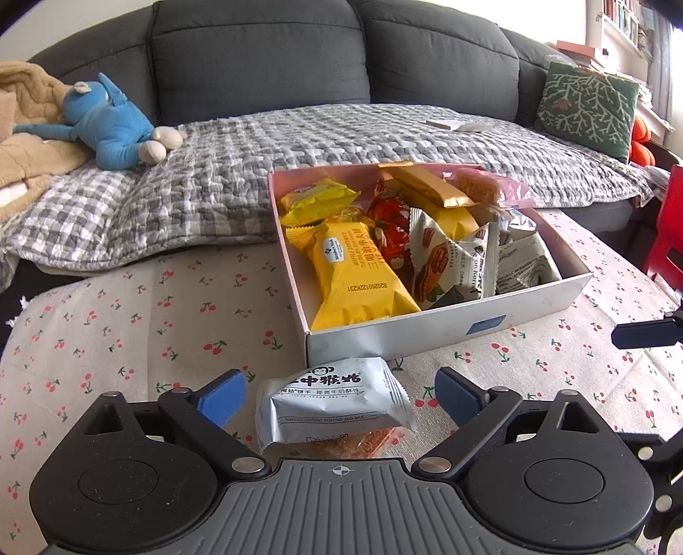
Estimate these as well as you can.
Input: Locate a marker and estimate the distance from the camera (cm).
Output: Not in this picture
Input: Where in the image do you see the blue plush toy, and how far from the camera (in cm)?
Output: (x=115, y=124), 41 cm
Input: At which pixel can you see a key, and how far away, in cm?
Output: No key in this image
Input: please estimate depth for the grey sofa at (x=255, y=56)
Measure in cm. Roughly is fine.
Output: 60
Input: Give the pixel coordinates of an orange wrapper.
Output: (x=363, y=442)
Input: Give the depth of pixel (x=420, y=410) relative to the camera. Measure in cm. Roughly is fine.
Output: 18
